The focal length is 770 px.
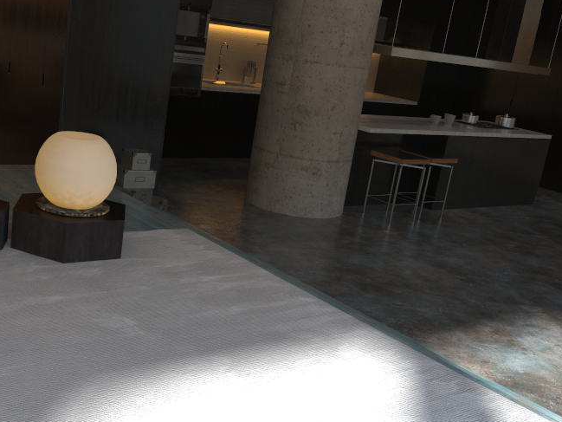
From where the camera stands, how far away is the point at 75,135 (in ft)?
14.0

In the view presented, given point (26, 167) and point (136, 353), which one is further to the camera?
point (26, 167)

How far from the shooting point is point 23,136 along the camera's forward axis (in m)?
6.57

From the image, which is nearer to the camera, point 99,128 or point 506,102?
point 99,128

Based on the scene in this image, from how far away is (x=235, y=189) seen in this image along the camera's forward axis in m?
8.77

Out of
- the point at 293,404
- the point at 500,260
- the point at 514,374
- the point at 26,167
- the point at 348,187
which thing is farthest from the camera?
the point at 348,187

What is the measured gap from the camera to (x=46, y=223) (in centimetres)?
409

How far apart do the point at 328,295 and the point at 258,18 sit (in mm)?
7218

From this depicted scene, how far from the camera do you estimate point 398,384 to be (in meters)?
3.33

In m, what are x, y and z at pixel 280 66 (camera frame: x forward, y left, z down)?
(7.76, 0.01, -1.44)

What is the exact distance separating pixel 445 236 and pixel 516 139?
2537 millimetres

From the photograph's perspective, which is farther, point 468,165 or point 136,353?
point 468,165

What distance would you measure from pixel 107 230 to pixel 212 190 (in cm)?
433

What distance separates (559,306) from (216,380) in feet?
13.7

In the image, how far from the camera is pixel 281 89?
7.77m

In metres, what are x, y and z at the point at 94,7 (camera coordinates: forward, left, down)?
(5.96, 1.45, -1.59)

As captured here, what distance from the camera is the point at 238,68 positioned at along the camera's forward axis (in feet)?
38.0

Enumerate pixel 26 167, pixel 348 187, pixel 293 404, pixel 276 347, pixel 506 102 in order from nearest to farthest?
pixel 293 404 → pixel 276 347 → pixel 26 167 → pixel 348 187 → pixel 506 102

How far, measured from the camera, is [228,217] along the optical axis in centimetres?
746

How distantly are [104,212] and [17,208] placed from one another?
0.48 metres

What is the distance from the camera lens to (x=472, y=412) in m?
3.19

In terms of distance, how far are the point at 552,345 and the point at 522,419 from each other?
2438 mm

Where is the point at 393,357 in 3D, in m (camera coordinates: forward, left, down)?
(3.61, -0.52, 0.68)
